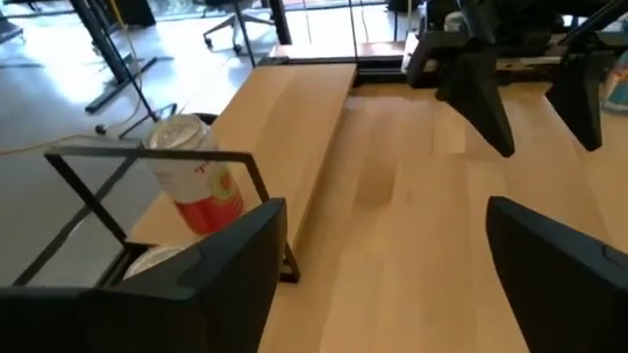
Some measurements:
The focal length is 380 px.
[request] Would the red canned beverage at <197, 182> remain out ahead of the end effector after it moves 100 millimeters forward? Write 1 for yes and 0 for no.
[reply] 1
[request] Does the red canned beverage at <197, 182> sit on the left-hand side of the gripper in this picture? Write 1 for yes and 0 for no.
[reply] 1
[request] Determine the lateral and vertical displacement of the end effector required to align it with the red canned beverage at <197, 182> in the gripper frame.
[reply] left 151 millimeters, down 96 millimeters
